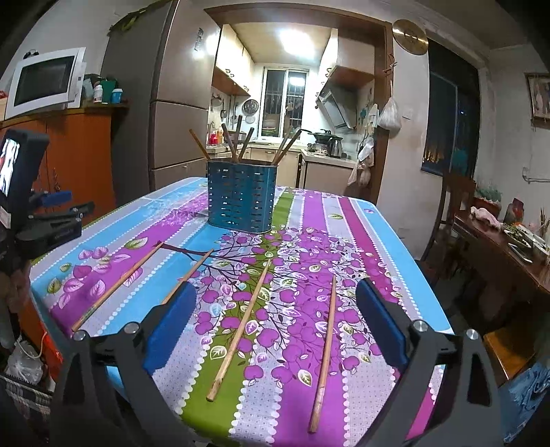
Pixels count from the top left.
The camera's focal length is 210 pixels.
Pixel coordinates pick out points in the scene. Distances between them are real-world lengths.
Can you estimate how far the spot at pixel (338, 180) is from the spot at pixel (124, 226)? 1.672m
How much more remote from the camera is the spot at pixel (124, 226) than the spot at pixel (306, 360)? 0.215m
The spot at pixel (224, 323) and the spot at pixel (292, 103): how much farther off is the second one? 3.015m
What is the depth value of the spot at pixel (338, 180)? 1.756m
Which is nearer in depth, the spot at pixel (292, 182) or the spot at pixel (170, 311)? the spot at pixel (170, 311)
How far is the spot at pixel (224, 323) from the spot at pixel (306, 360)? 0.102m
